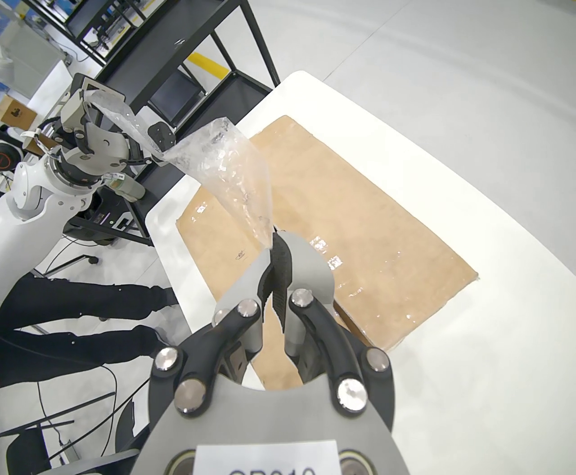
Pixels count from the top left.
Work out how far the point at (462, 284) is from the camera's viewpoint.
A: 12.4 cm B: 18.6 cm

B: 18.6 cm

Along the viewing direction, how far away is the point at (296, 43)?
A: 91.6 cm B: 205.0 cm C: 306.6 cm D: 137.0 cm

D: 137.0 cm

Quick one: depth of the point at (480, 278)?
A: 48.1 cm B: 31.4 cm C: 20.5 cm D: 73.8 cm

B: 31.4 cm

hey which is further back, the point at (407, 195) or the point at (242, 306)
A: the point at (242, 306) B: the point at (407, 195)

B: the point at (407, 195)

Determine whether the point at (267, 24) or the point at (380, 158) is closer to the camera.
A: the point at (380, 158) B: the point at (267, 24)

A: the point at (380, 158)

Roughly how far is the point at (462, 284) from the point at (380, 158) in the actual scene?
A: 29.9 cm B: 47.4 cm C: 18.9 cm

A: 29.9 cm

